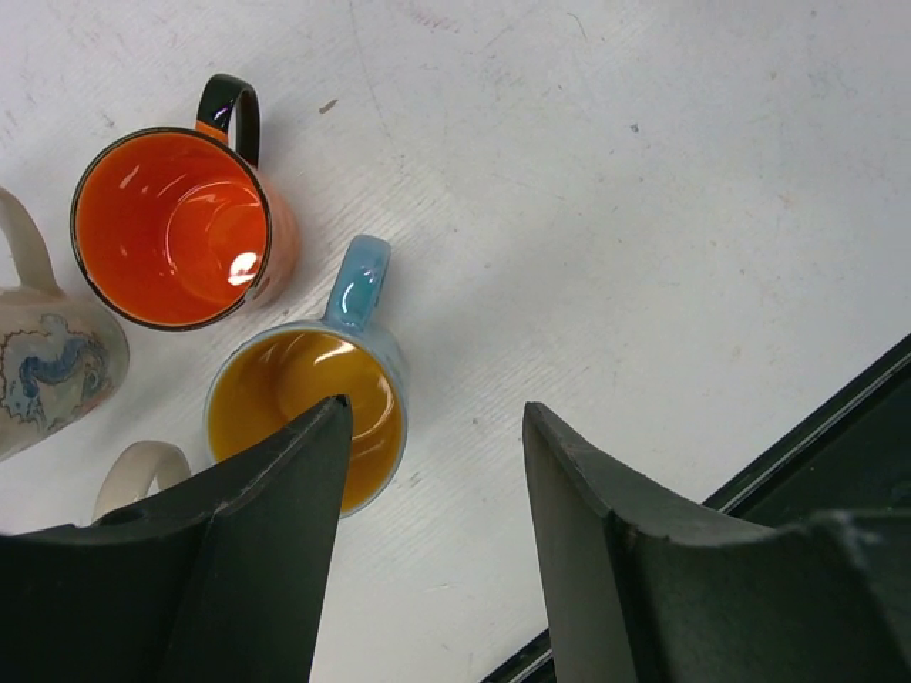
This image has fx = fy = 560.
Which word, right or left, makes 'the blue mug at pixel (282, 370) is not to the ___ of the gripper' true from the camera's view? right
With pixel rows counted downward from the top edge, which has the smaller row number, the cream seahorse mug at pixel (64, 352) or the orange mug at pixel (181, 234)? the orange mug
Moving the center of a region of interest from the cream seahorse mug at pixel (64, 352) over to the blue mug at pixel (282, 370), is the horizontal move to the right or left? right
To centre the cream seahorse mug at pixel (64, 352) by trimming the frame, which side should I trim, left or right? right
